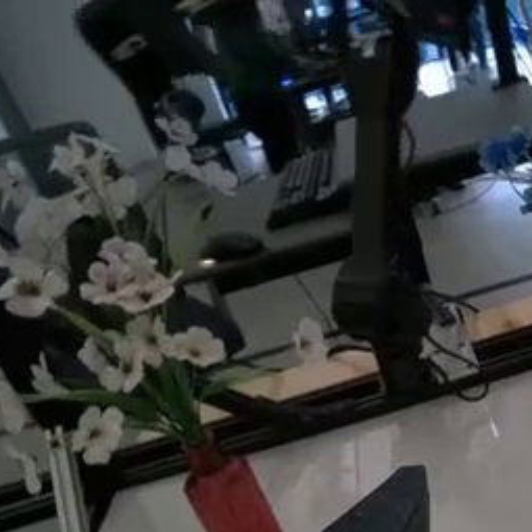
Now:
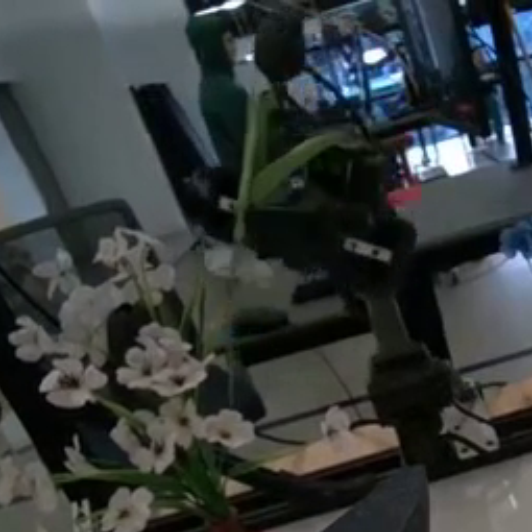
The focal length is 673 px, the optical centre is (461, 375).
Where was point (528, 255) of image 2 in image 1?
[509, 172]
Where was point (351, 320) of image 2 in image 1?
[330, 246]
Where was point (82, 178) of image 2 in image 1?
[43, 99]
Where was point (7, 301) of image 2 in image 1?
out of view
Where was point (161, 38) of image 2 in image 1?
out of view
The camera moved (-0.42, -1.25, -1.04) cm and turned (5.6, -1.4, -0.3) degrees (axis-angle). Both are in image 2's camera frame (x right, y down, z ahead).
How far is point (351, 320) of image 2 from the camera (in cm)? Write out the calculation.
In image 1: (330, 246)
Lens distortion: small
Corrected for the turn = (330, 246) rotated by (-5.6, 1.4, 0.3) degrees = (349, 313)
Disparity in y = 313 - 320 = -7 px, too small to triangulate
Estimated depth: about 118.6 cm
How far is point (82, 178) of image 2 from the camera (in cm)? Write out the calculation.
In image 1: (43, 99)
Lens distortion: too large to triangulate
Estimated depth: about 528.8 cm
